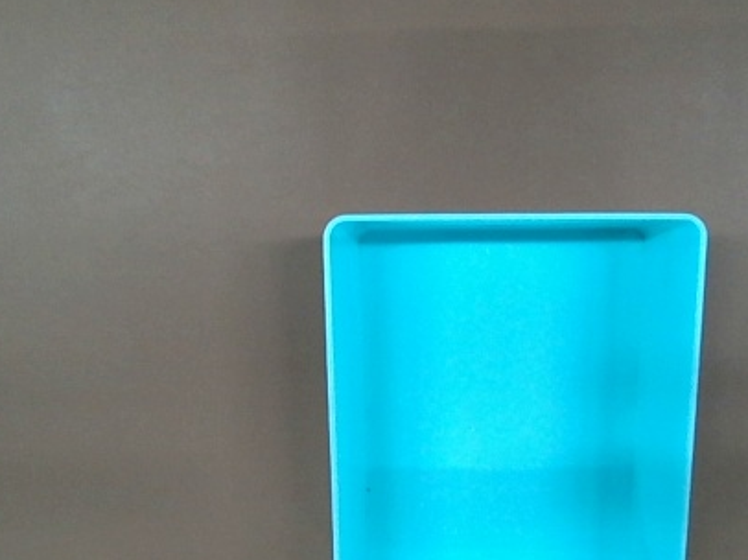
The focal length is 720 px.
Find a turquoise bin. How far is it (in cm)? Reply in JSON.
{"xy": [513, 354], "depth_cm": 55.8}
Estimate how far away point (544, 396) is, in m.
0.563
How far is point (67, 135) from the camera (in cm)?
54.5
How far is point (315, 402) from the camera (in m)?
0.574
